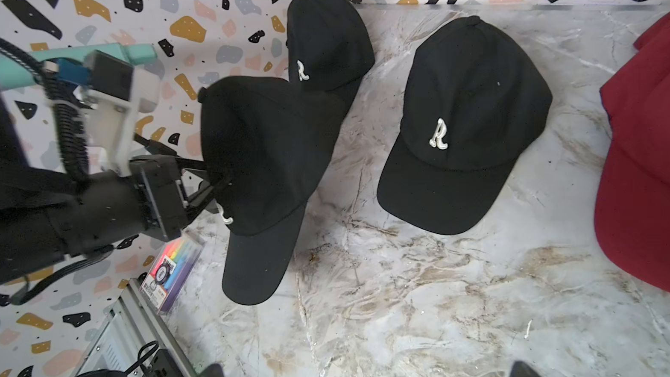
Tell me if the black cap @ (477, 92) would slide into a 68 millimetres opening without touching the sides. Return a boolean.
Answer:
False
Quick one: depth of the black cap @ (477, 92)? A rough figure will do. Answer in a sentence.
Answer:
The camera is separated from the black cap @ (477, 92) by 357 millimetres.
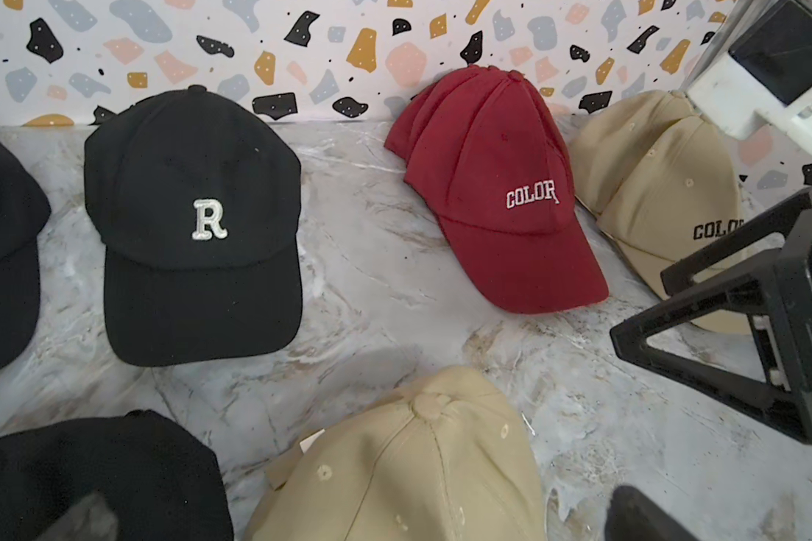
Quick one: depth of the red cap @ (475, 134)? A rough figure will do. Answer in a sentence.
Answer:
The camera is separated from the red cap @ (475, 134) by 496 millimetres.
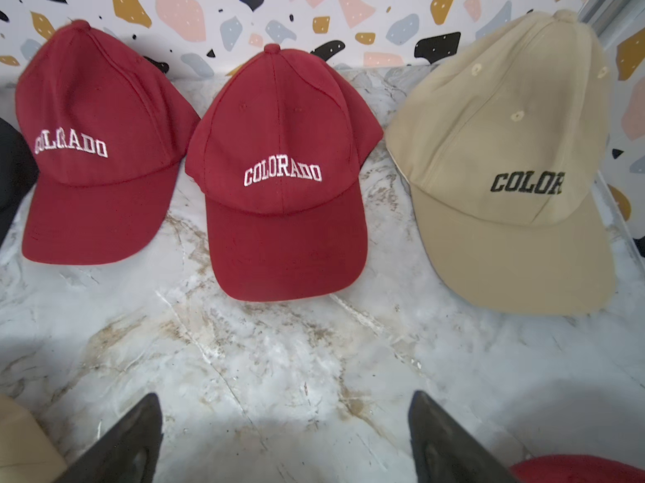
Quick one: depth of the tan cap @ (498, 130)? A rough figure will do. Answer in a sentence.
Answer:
The camera is separated from the tan cap @ (498, 130) by 246 millimetres.
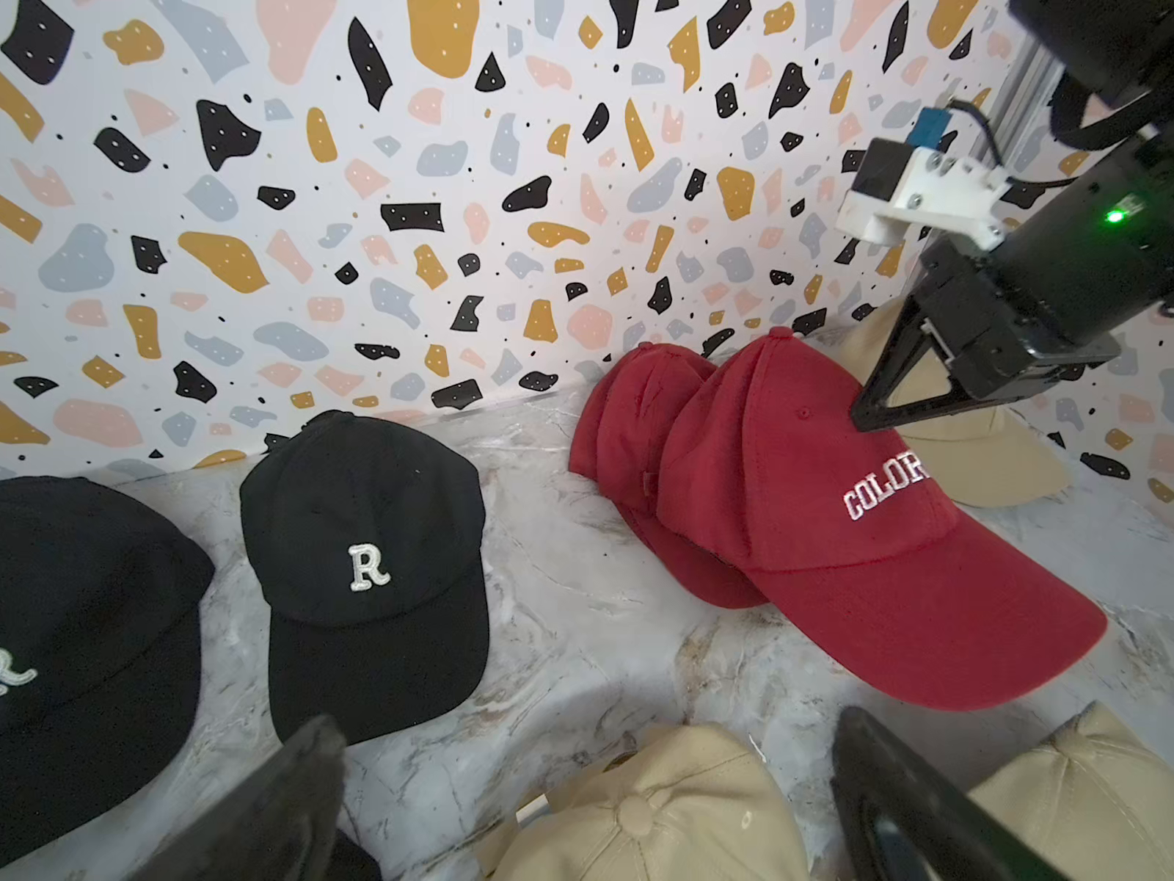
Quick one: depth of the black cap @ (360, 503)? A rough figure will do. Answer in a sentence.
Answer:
The camera is separated from the black cap @ (360, 503) by 363 millimetres.
